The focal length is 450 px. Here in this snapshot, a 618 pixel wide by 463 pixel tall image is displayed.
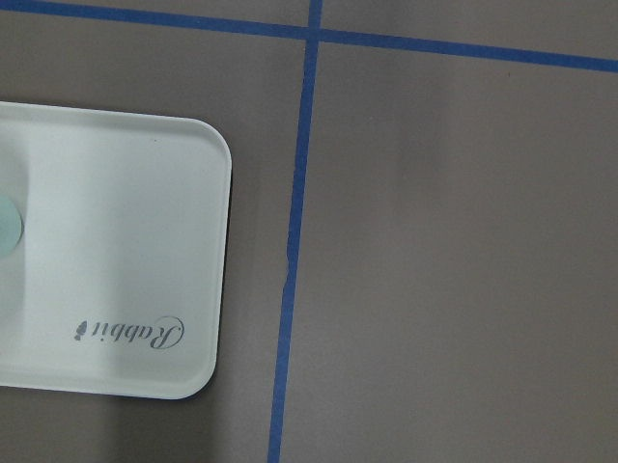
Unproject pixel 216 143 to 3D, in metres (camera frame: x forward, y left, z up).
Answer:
(0.360, 0.075, 0.070)

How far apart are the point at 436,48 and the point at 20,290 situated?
395 mm

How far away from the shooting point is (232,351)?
0.37 meters

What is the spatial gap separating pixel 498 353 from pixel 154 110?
35.2 cm

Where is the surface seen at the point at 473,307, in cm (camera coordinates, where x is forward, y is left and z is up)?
(37.7, -13.9, -6.5)

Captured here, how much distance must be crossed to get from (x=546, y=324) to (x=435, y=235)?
0.12 meters

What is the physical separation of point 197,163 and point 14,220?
6.08 inches

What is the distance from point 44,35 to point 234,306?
0.27 m

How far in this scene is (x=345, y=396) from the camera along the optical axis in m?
0.38

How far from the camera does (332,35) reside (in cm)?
36.5

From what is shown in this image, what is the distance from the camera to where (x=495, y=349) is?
0.38 m

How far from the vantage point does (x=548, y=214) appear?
1.233 ft

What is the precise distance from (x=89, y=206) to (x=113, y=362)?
129 millimetres

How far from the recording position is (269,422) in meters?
0.38

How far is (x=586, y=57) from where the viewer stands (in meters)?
0.37

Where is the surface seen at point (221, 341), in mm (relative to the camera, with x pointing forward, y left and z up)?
(371, 73, -93)

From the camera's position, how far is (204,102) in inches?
14.30

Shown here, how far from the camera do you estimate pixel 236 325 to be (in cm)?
37.0
